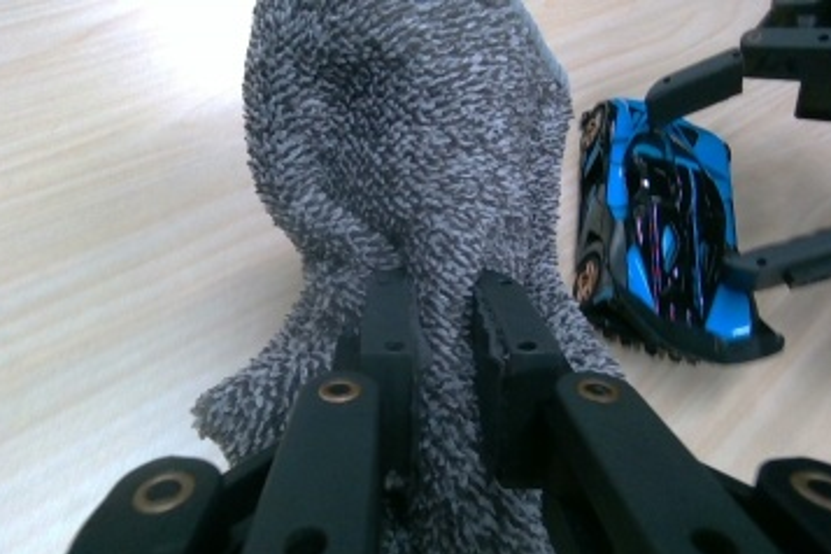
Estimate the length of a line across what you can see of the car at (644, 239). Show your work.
Actual span ~ 7.4 cm
Edge pixels: (575, 259), (735, 214)
Span in pixels = sqrt((735 - 575)**2 + (259 - 214)**2) = 166 px
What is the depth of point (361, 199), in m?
0.090
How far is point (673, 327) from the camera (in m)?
0.182
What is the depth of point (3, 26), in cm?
22.1
